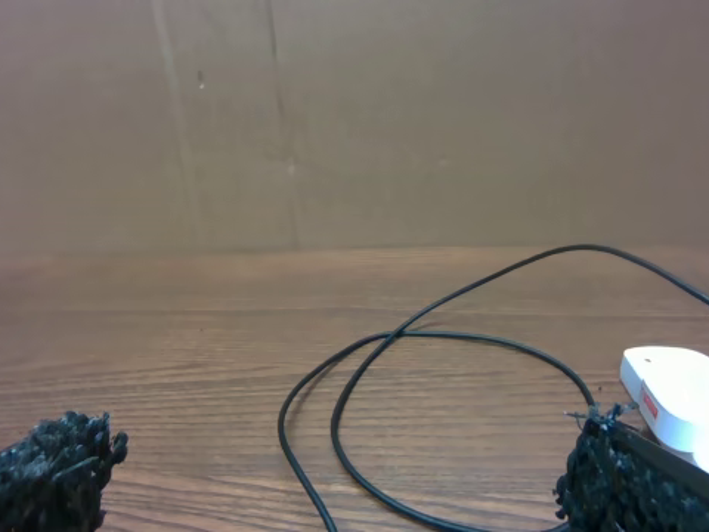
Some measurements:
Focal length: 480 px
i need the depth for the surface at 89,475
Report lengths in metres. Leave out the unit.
0.086
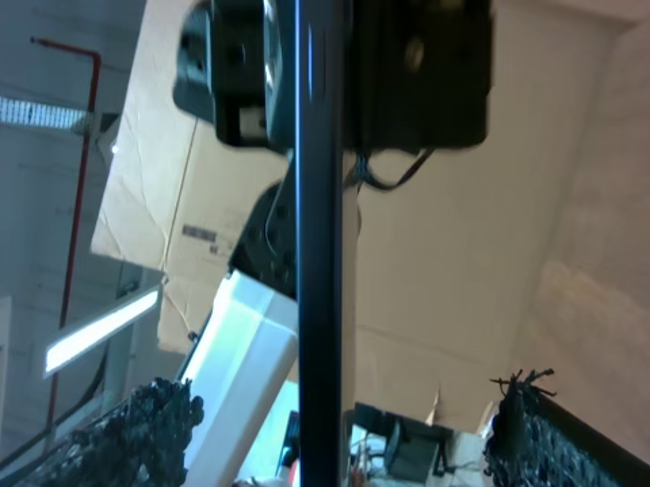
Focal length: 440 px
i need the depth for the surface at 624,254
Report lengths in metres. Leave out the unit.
0.522
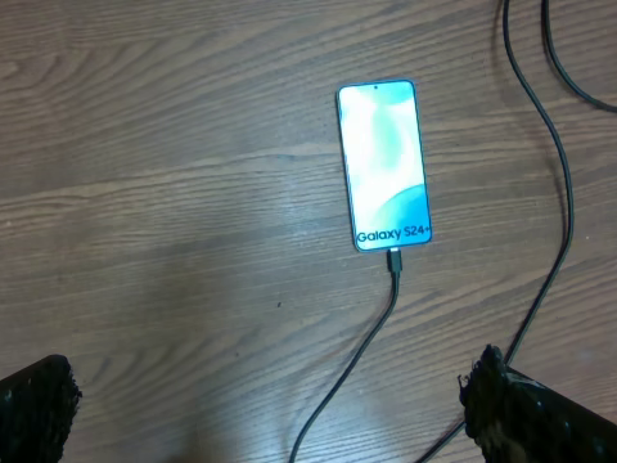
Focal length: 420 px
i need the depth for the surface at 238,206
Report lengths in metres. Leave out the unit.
0.392
